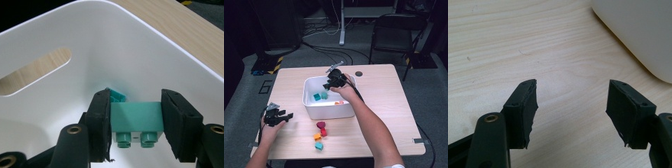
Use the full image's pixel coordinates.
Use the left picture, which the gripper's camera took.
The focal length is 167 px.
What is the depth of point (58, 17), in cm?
14.6
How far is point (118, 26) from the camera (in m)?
0.15
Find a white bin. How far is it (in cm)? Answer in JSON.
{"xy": [202, 66], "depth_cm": 10.7}
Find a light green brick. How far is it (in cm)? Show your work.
Position in the image: (135, 116)
Endpoints: (136, 102), (137, 142)
Size in the image = √((137 − 136)² + (142 − 102)²) = 40 px
Real size ≈ 2.5 cm
Depth = focal length × real size ÷ size in the image = 167 × 2.5 ÷ 40 = 10.4 cm
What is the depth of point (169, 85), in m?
0.15
